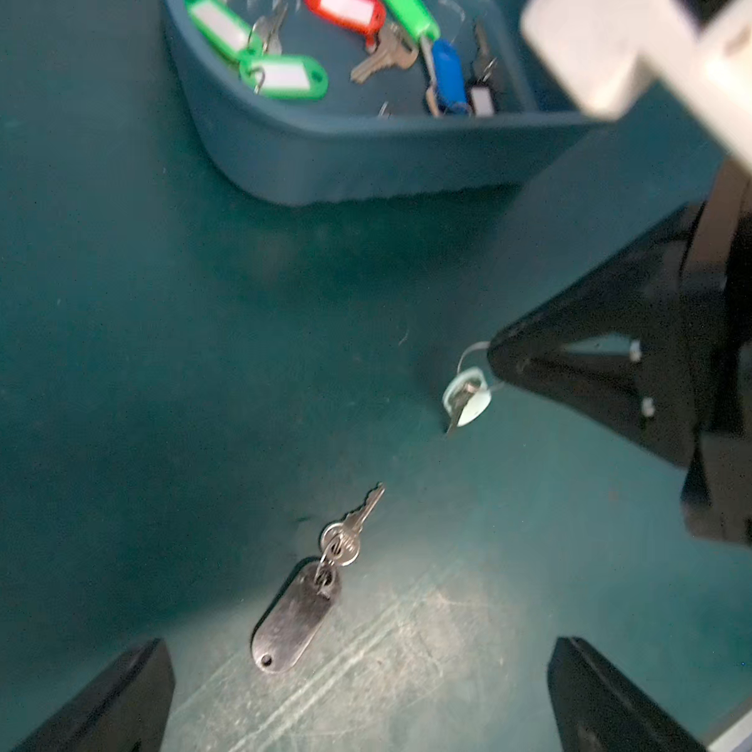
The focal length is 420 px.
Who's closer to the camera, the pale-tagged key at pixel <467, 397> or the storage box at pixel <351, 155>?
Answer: storage box
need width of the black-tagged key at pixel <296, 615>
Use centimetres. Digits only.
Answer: 2.3
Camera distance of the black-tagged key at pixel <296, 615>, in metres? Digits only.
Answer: 0.182
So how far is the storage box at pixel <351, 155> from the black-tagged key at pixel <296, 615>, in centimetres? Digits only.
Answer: 18.2
